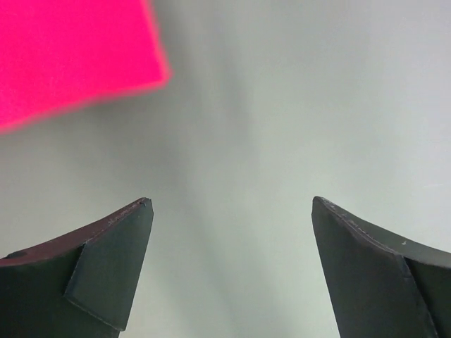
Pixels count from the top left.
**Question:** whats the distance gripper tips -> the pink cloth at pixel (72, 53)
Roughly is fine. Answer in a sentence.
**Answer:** The gap is 19 cm.

